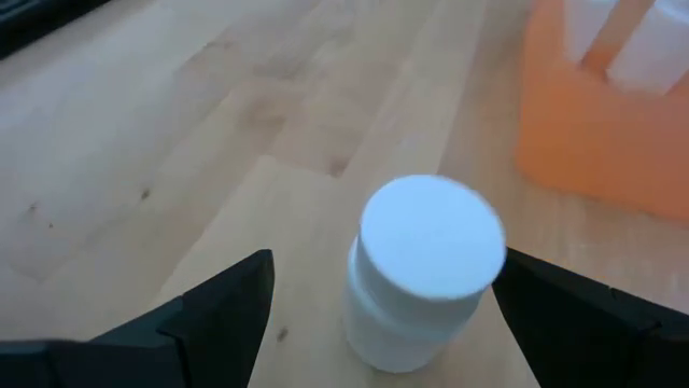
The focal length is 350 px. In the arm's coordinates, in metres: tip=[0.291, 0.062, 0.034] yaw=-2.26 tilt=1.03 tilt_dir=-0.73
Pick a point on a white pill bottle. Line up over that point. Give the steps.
White pill bottle: pixel (426, 252)
Spot straight below the gripper: (379, 258)
Error right in the image ≈ 0.007 m
Error up in the image ≈ -0.013 m
Image right, in the arm's axes = (cos(yaw), sin(yaw)) = (cos(-2.26), sin(-2.26)) = (-0.636, -0.772)
Image up, in the arm's axes = (-sin(yaw), cos(yaw)) = (0.772, -0.636)
Move = error right · image right + error up · image up = 0.007 · (-0.636, -0.772) + (-0.013) · (0.772, -0.636) = (-0.014, 0.003) m
Goal = tip + move = (0.291, 0.062) + (-0.014, 0.003) = (0.277, 0.065) m
Distance to move = √((-0.014)² + 0.003²) = 0.014 m
Lined up already (within 0.02 m)? 0.014 < 0.02, so yes
